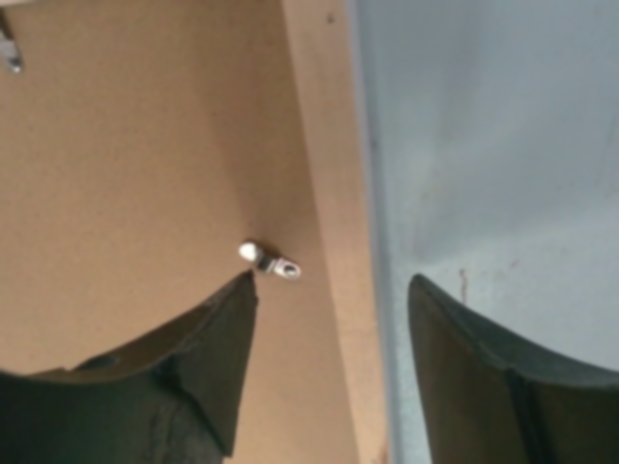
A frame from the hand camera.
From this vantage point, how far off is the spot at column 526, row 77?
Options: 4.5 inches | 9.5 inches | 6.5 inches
4.5 inches

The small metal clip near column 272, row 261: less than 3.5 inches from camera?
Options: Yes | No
No

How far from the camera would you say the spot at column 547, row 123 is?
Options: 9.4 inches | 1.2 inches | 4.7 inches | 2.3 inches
4.7 inches

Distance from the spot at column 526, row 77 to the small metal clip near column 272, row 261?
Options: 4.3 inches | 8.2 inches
4.3 inches

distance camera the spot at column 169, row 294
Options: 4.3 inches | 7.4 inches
7.4 inches

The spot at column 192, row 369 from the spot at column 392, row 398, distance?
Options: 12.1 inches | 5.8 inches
5.8 inches

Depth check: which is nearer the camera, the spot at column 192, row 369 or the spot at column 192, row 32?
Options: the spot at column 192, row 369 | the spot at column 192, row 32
the spot at column 192, row 369

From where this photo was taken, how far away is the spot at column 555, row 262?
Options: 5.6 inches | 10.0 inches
5.6 inches

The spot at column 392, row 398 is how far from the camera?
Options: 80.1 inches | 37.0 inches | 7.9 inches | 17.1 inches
7.9 inches

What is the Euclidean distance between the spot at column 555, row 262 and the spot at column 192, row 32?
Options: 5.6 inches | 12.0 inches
5.6 inches

